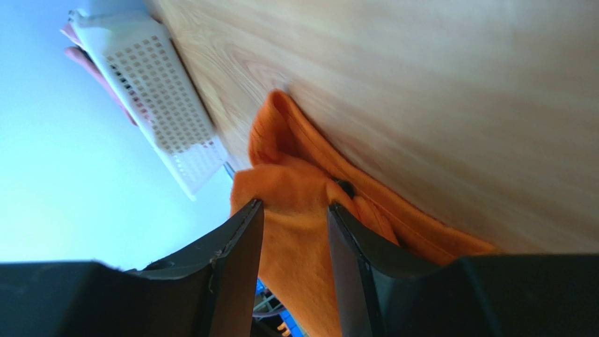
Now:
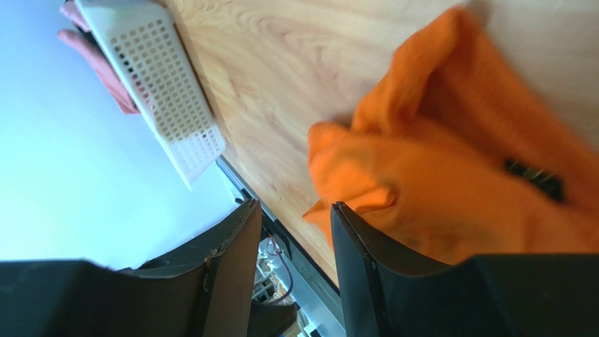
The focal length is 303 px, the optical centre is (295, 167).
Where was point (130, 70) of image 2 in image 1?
[127, 87]
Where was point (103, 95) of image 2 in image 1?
[112, 106]
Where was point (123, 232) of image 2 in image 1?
[136, 237]
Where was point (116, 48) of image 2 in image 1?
[112, 66]
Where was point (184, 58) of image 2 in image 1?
[182, 72]
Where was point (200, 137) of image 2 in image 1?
[202, 148]
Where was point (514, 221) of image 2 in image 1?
hidden
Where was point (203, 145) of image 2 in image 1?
[205, 156]
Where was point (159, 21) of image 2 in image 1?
[154, 38]
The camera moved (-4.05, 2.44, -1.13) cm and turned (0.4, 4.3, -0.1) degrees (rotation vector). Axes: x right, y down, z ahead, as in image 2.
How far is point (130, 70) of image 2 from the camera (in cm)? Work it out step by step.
In image 1: (127, 87)
Lens distortion: small
Corrected for the turn = (127, 87) rotated by (-0.4, -4.3, 0.1) degrees = (96, 85)
Disparity in x = 96 - 130 = -34 px
Pixels from centre = 96 - 295 = -199 px
Depth = (focal length * move right - pixels from centre * move ahead) / disparity = (303 * (-4.05) - (-199) * (-1.13)) / (-34) = (-1227.15 - 224.87) / (-34) = -1452.02 / (-34) = 42.7 cm
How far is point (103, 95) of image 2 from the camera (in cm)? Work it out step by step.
In image 1: (112, 106)
Lens distortion: small
Corrected for the turn = (112, 106) rotated by (-0.4, -4.3, 0.1) degrees = (80, 105)
Disparity in x = 80 - 103 = -23 px
Pixels from centre = 80 - 295 = -215 px
Depth = (focal length * move right - pixels from centre * move ahead) / disparity = (303 * (-4.05) - (-215) * (-1.13)) / (-23) = (-1227.15 - 242.95) / (-23) = -1470.1 / (-23) = 63.9 cm
